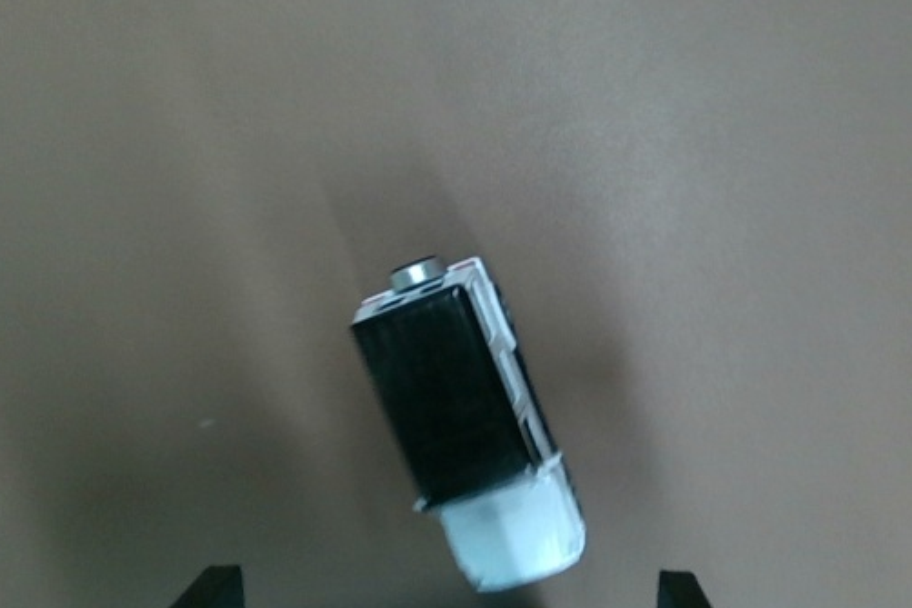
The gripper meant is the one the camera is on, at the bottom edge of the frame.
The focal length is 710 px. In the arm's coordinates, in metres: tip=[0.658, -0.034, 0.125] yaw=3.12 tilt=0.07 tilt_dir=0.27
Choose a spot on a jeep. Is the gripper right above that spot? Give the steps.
Jeep: at (465, 421)
Going straight down, the gripper lands at: (483, 485)
Error right in the image ≈ -0.005 m
Error up in the image ≈ 0.022 m
Image right, in the arm's axes = (cos(yaw), sin(yaw)) = (cos(3.12), sin(3.12)) = (-1.000, 0.022)
Image up, in the arm's axes = (-sin(yaw), cos(yaw)) = (-0.022, -1.000)
Move = error right × image right + error up × image up = -0.005 × (-1.000, 0.022) + 0.022 × (-0.022, -1.000) = (0.005, -0.022) m
Target = tip + move = (0.658, -0.034) + (0.005, -0.022) = (0.663, -0.056) m
Length of the move = √(0.005² + (-0.022)²) = 0.023 m
Lined up (within 0.02 m)? 0.023 ≥ 0.02, so no
